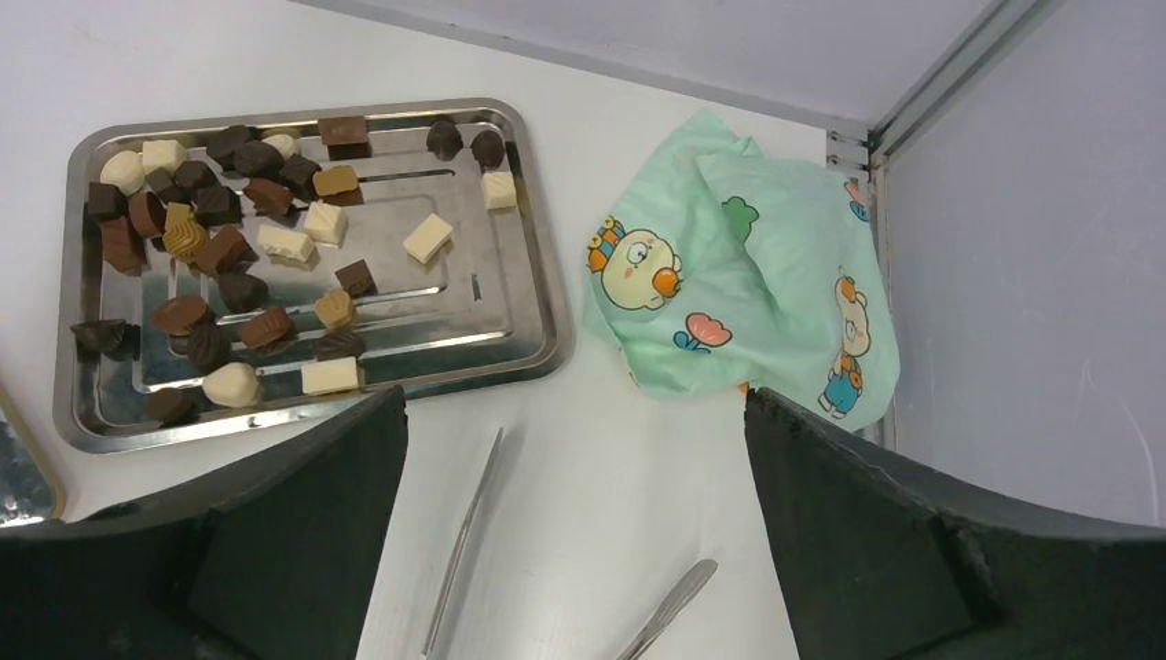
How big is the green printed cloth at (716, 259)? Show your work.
Physical span: about 23.9 cm
Edge pixels: (592, 238), (882, 289)
Span in pixels = sqrt((882 - 592)^2 + (289 - 238)^2) = 294 px
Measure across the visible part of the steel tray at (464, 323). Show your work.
Physical span: about 35.0 cm
Edge pixels: (60, 298), (546, 217)
Span in pixels = sqrt((546 - 60)^2 + (298 - 217)^2) = 493 px
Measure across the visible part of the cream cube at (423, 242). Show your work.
Physical span: about 3.6 cm
Edge pixels: (411, 256), (443, 221)
Span in pixels = sqrt((443 - 411)^2 + (256 - 221)^2) = 47 px
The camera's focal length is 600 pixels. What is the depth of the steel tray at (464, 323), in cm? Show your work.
Distance = focal length * physical span / span in pixels = 600 * 35.0 / 493 = 42.6 cm
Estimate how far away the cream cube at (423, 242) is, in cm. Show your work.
Distance = focal length * physical span / span in pixels = 600 * 3.6 / 47 = 46.0 cm
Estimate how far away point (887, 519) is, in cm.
8.1
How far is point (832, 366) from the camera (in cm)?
40.5
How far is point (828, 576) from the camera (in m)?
0.100
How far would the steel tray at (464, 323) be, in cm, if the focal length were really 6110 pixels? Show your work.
Distance = focal length * physical span / span in pixels = 6110 * 35.0 / 493 = 433.8 cm
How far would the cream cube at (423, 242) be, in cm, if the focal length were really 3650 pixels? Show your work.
Distance = focal length * physical span / span in pixels = 3650 * 3.6 / 47 = 279.6 cm
